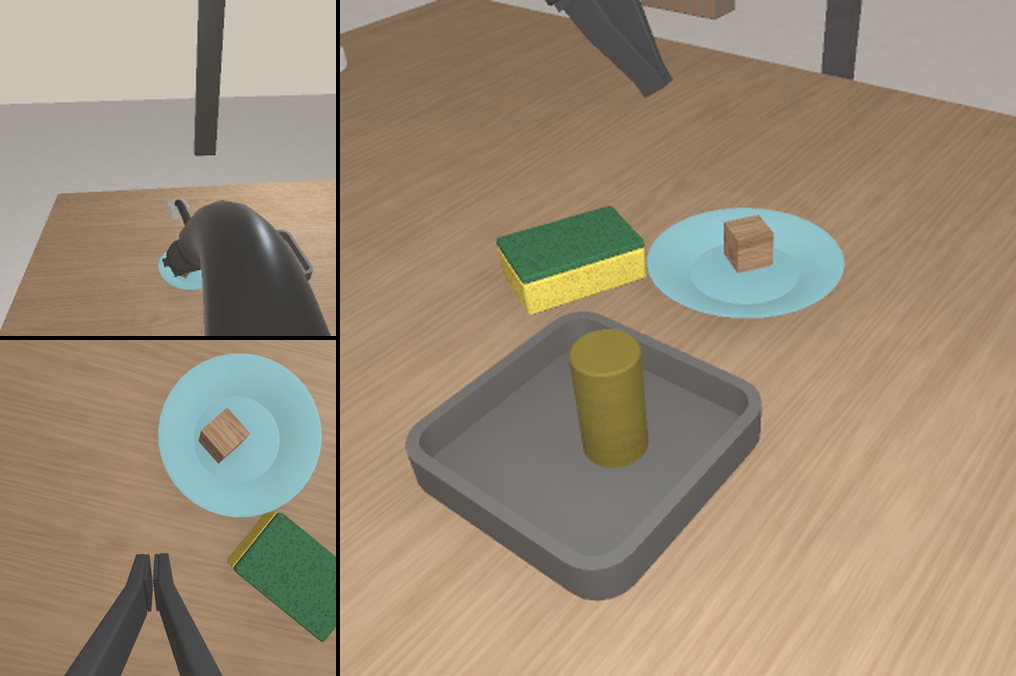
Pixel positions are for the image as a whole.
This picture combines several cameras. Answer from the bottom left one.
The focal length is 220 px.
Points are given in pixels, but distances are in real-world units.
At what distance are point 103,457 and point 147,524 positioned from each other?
0.077m

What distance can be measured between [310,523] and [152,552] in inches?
6.09

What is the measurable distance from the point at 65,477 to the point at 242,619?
0.216m

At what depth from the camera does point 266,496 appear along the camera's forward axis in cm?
19.7

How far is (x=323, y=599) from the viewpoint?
0.173m

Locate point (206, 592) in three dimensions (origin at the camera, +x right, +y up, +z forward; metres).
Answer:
(0.038, -0.081, 0.212)

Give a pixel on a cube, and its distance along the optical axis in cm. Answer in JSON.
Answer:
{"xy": [223, 435], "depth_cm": 18.0}

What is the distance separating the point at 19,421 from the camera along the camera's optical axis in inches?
8.79

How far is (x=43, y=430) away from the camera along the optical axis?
0.222 meters

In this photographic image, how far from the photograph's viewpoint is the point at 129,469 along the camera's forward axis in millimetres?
217

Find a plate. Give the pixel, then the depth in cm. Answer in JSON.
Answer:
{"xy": [263, 453], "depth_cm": 20.6}

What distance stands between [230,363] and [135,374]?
0.089 metres

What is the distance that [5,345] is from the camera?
224 mm

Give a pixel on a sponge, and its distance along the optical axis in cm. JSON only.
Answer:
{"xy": [297, 574], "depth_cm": 17.5}

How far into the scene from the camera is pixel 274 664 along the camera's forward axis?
0.208 metres

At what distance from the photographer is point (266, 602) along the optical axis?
20.9 centimetres

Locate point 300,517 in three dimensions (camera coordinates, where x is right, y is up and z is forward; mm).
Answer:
(128, -9, 207)
